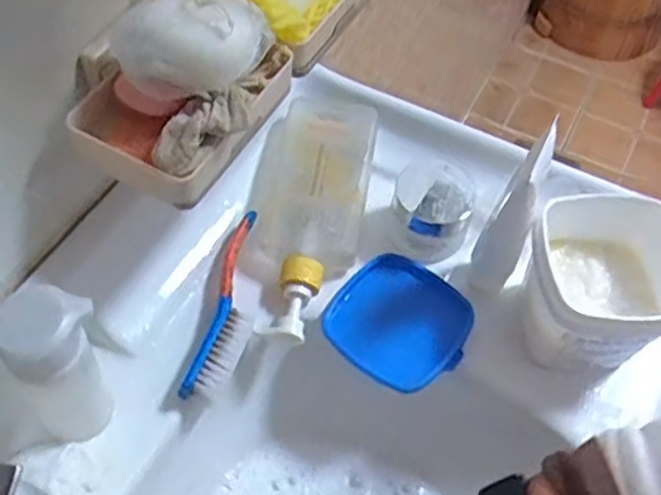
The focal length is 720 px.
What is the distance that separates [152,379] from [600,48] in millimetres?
1681

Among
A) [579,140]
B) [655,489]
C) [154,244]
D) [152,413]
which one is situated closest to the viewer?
[655,489]

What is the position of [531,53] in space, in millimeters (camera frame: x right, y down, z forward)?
(500, -483, 1782)

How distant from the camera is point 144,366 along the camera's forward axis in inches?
19.65

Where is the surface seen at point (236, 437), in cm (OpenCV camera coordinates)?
(-7.3, 14.8, 55.4)

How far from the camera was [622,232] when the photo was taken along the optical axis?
49.4 centimetres

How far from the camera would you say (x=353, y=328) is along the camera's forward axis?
51.2cm

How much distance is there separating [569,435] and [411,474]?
12.8 centimetres

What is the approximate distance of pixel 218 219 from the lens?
562 millimetres

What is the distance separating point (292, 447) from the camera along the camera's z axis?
1.841ft

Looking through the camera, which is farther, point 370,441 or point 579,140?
point 579,140

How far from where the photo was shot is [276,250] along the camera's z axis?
1.752 feet

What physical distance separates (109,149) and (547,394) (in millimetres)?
338

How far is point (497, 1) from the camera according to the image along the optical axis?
157.7cm

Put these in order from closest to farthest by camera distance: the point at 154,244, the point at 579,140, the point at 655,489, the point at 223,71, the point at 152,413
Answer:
1. the point at 655,489
2. the point at 223,71
3. the point at 152,413
4. the point at 154,244
5. the point at 579,140

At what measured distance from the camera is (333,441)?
22.18 inches

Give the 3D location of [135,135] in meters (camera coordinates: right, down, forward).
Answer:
(-0.111, -0.064, 0.409)

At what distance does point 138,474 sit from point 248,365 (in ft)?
0.400

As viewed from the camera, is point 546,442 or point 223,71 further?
point 546,442

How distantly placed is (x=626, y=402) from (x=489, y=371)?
96mm

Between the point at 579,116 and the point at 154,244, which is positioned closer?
the point at 154,244

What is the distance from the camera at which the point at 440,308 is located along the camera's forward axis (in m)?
0.518

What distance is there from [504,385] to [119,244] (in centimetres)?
29.6
